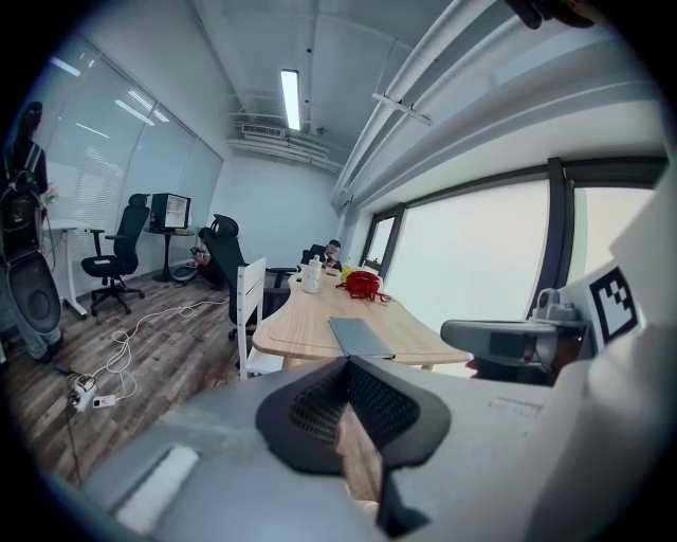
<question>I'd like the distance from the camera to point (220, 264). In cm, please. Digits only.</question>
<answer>82.3</answer>
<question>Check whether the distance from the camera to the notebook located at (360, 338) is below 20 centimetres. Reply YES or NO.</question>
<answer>NO.</answer>
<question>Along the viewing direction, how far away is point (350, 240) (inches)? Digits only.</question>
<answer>112.7</answer>
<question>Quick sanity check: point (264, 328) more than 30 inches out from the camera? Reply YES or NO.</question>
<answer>NO.</answer>
